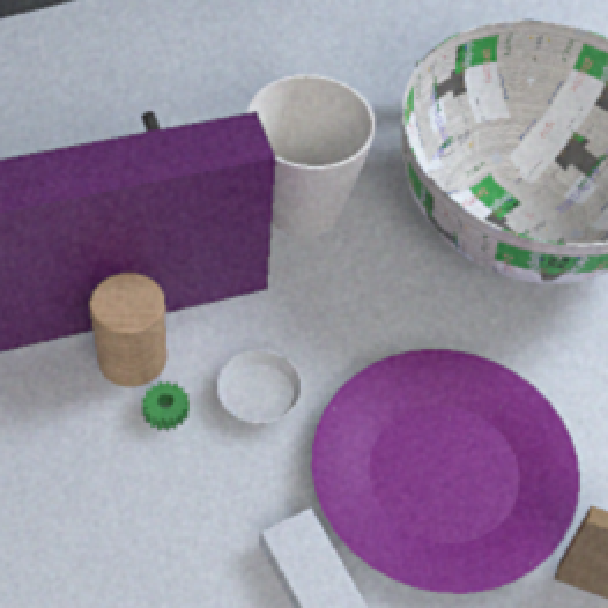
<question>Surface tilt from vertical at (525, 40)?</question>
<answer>5°</answer>
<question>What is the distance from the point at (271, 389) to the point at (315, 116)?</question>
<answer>213 mm</answer>
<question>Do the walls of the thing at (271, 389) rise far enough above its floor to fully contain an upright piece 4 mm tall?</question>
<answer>yes</answer>
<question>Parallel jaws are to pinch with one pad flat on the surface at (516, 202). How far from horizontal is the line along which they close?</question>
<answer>90°</answer>
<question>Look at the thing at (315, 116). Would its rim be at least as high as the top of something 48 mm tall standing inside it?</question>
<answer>yes</answer>
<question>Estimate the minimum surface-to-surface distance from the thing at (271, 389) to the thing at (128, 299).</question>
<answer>39 mm</answer>
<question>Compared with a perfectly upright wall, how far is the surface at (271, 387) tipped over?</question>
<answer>90°</answer>
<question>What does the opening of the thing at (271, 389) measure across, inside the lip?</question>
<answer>55 mm</answer>
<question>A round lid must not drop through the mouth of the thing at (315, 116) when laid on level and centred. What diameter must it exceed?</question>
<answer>86 mm</answer>
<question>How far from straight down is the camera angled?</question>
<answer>35°</answer>
